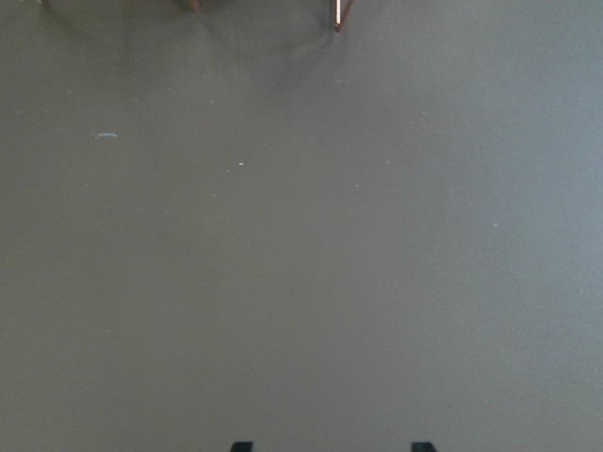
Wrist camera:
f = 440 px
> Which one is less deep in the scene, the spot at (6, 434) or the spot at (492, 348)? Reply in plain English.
The spot at (6, 434), it seems.
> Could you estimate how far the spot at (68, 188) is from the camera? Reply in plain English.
Roughly 247 millimetres.
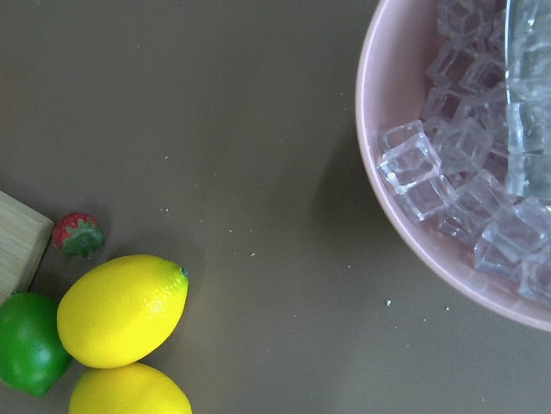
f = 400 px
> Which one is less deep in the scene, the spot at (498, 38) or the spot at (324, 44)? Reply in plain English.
The spot at (498, 38), it seems.
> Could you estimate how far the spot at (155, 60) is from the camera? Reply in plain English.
Roughly 304 millimetres.
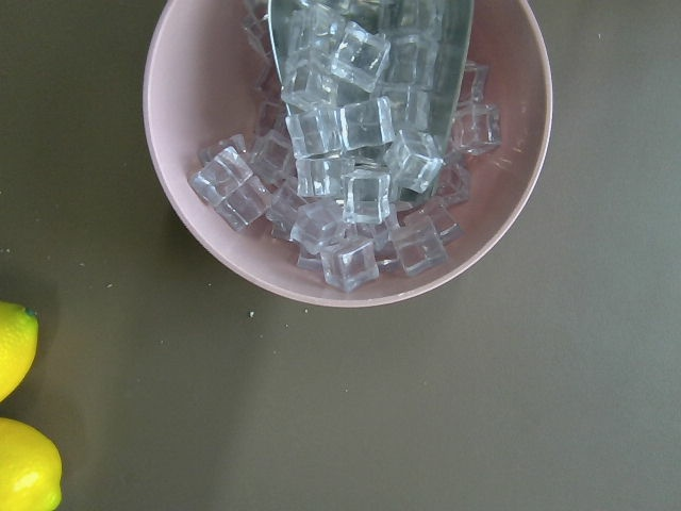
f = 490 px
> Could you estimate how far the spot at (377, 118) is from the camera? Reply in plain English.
Roughly 240 millimetres.
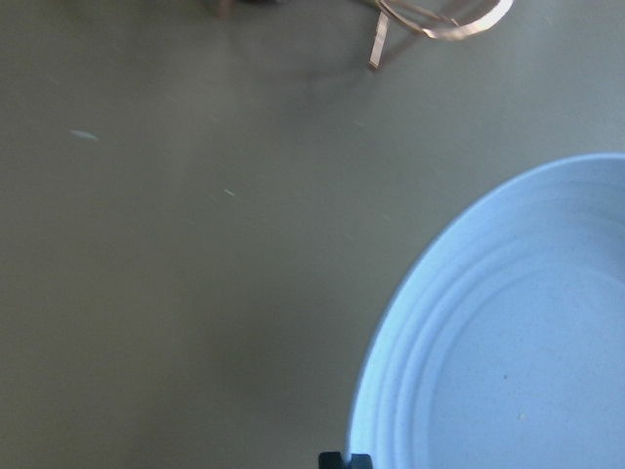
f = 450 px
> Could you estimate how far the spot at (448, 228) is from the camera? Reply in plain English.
Roughly 166 millimetres.
